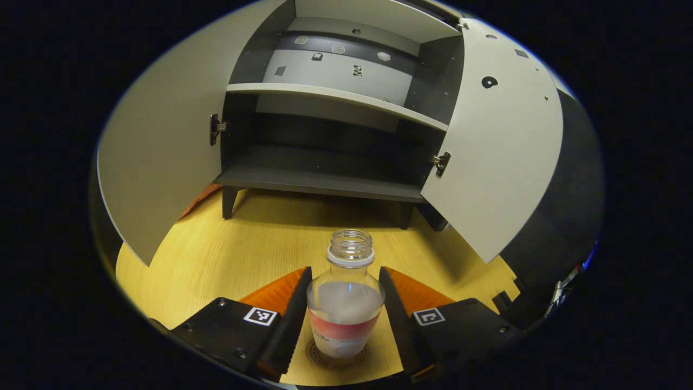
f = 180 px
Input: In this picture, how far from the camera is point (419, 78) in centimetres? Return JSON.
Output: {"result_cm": 39.7}
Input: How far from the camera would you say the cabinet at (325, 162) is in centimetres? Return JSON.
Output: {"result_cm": 39.9}
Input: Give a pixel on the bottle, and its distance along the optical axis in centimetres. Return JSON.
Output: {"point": [345, 309], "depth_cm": 9.0}
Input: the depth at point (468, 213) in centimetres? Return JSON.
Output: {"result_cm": 24.0}
